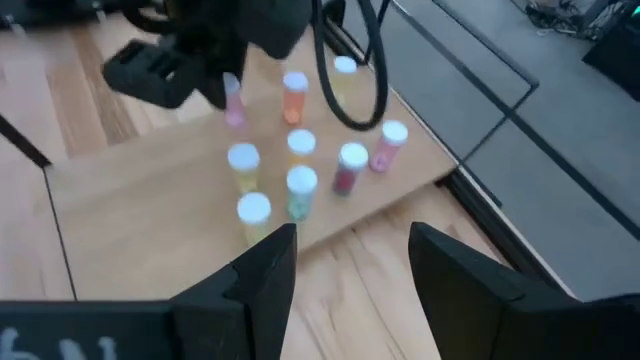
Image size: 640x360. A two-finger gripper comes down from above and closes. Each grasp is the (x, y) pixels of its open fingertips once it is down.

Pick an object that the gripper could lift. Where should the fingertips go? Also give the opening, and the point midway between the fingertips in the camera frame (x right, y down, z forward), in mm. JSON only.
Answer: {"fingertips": [[228, 223], [280, 222]], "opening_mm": 45, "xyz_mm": [-62, 38, 286]}

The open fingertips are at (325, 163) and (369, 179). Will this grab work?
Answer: Yes

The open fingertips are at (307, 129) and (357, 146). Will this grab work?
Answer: No

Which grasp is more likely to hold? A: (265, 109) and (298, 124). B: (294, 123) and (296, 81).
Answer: B

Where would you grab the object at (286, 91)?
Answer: [[272, 98], [313, 103]]

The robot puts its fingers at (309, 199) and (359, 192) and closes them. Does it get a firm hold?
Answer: No

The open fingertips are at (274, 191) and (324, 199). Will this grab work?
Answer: Yes

